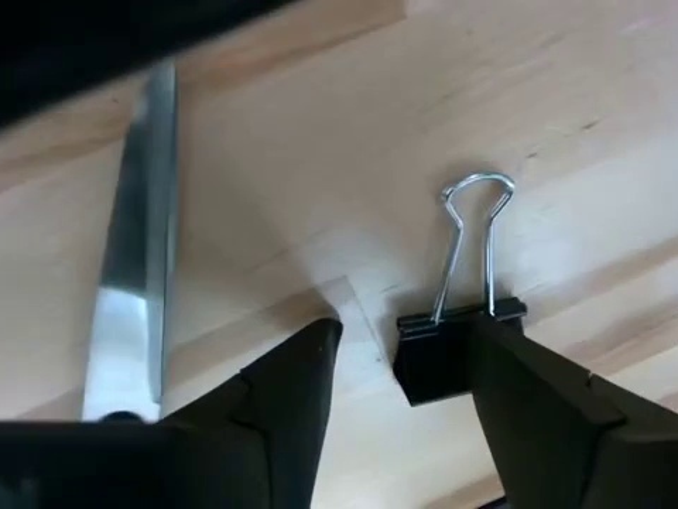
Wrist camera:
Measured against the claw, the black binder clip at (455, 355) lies right.
